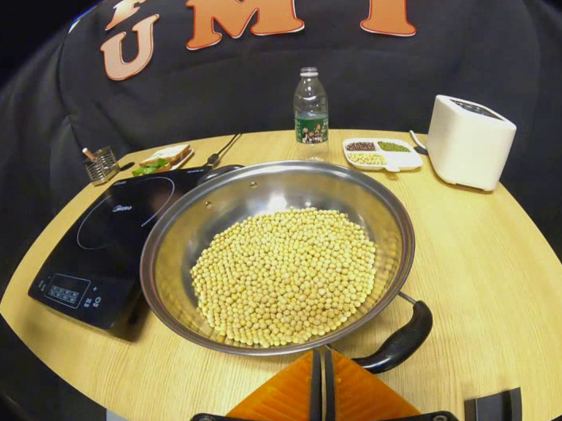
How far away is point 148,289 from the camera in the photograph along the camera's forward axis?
0.651 feet

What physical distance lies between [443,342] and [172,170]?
52.8 centimetres

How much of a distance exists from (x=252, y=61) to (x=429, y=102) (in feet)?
1.839

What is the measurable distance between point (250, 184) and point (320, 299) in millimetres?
205

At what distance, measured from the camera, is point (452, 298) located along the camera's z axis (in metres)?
0.210

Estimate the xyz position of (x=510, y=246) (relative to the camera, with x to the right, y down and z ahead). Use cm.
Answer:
(32.4, 4.5, 24.9)

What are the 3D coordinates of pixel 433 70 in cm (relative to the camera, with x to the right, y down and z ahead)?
(42.7, -51.9, 55.9)

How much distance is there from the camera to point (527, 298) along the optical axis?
0.576 ft

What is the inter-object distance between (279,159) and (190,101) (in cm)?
48.3

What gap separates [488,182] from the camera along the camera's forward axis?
342 millimetres

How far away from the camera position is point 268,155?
1.928ft

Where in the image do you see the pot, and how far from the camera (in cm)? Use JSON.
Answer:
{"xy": [280, 254], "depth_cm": 28.5}

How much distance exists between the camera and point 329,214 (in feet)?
1.079

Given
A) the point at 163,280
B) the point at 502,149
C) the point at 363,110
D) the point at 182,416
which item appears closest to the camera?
the point at 182,416

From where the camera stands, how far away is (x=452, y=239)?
284 mm

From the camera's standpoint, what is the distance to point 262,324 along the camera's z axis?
21.2cm

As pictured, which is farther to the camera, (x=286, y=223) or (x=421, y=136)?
(x=421, y=136)
